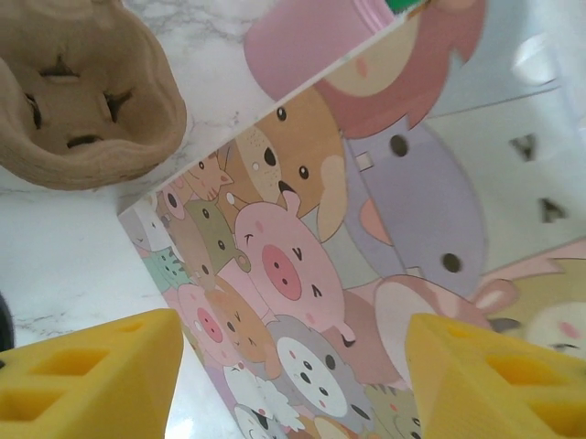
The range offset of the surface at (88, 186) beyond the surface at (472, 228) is 11.5 cm.
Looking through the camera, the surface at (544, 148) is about 7.6 cm away.
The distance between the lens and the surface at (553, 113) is 7.3 cm.
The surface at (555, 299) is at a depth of 8.6 cm.
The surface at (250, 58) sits 38.6 cm from the camera.
